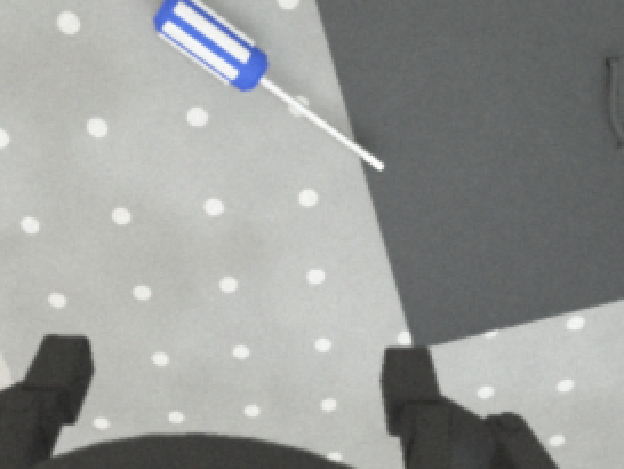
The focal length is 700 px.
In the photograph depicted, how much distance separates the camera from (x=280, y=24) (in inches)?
12.23

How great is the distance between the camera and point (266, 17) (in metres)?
0.309

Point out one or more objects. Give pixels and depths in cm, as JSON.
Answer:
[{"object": "screwdriver", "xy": [229, 56], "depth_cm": 29.6}]

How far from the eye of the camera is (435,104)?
0.330 m

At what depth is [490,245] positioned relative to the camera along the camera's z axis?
370 mm

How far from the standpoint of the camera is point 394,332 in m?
0.399

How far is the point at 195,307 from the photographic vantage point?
385 millimetres

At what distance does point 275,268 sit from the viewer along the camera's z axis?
0.374 m
